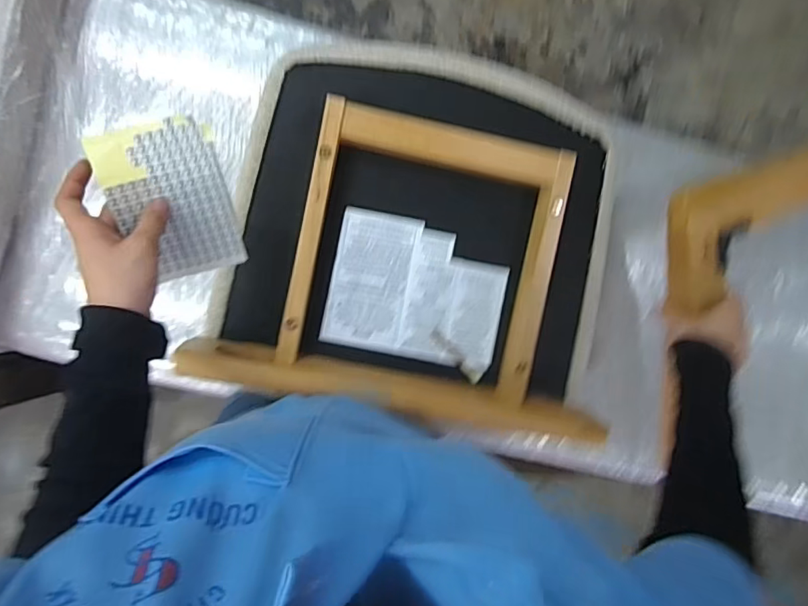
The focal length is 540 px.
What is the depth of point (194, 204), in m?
0.461
